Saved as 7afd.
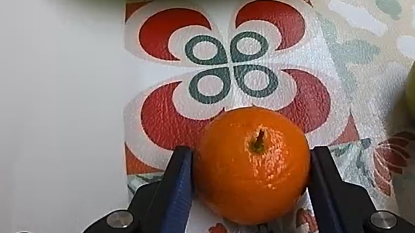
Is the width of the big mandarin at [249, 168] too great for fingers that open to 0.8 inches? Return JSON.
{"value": true}
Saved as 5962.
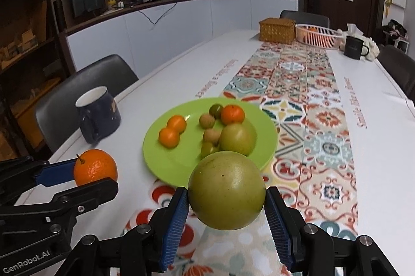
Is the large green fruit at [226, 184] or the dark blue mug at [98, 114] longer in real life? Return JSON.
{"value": "dark blue mug"}
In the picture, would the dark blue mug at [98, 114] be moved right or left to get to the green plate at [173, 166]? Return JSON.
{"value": "right"}
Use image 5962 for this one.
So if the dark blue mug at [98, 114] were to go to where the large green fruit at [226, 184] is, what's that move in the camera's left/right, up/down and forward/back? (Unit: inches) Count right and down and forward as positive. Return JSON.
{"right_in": 9.7, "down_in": 2.8, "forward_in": -8.7}
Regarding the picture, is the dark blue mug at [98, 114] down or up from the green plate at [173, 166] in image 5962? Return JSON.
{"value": "up"}
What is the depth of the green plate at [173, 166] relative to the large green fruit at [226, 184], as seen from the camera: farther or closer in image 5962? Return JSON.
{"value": "farther"}
